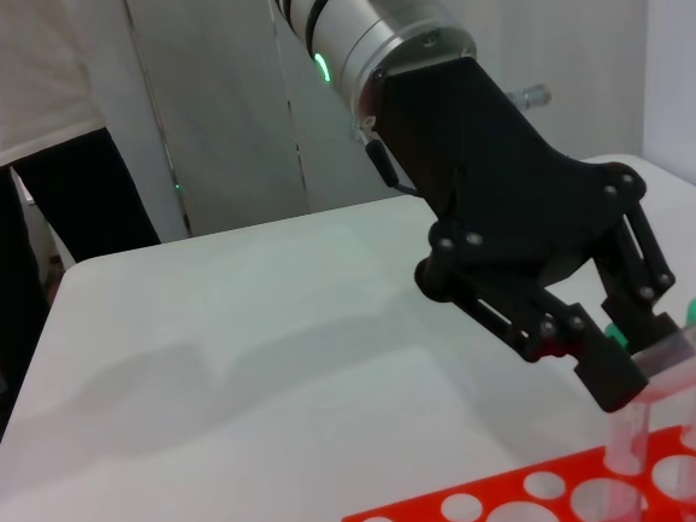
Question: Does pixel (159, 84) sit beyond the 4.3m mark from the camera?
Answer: Nope

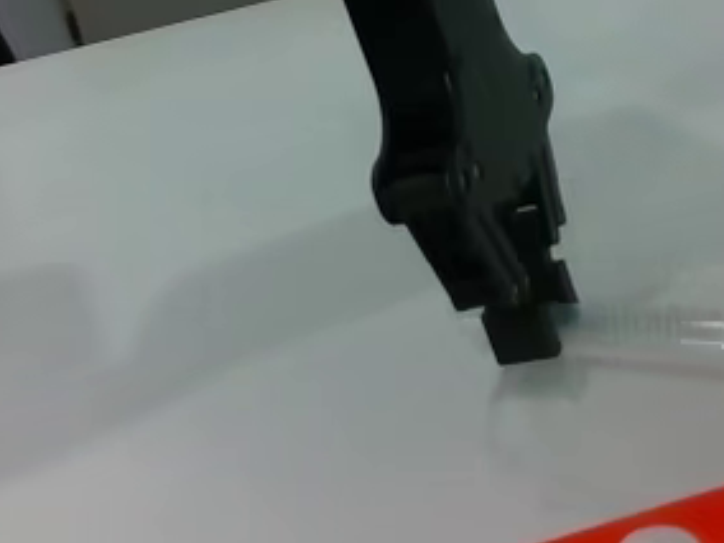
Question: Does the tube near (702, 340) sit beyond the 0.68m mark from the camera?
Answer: Nope

